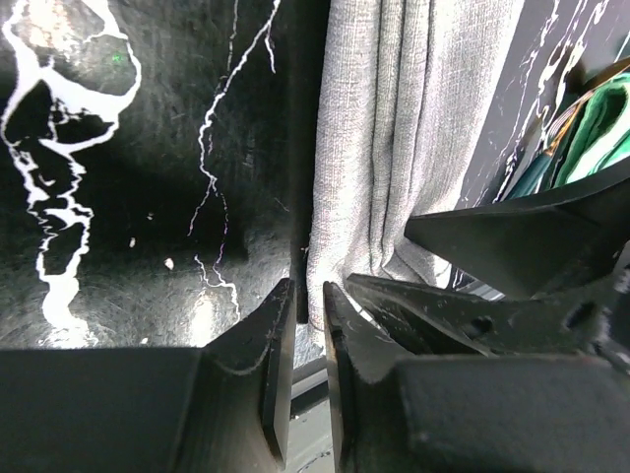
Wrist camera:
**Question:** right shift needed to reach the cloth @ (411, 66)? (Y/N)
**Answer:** Y

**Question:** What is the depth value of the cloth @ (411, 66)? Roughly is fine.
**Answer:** 0.13 m

